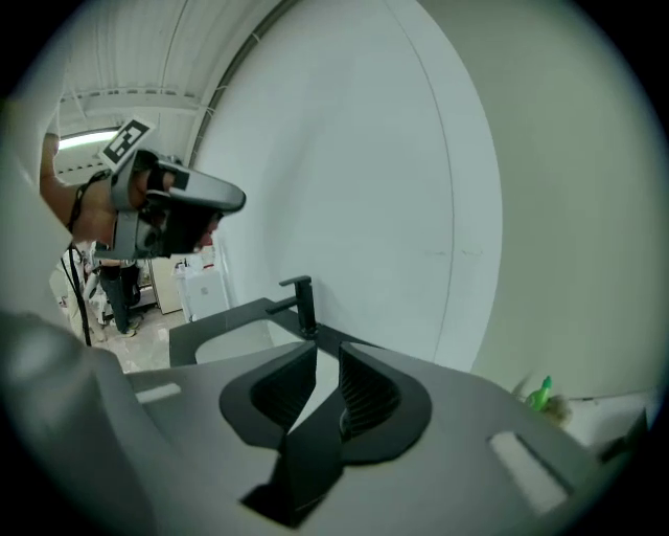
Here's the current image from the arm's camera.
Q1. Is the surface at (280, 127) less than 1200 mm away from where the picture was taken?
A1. yes

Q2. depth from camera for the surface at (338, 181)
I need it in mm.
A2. 408 mm

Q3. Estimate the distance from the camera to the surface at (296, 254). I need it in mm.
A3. 576 mm

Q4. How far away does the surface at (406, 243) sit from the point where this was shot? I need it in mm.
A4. 333 mm

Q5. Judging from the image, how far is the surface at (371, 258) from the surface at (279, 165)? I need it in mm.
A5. 514 mm

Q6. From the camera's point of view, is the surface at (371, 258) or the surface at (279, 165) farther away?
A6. the surface at (279, 165)

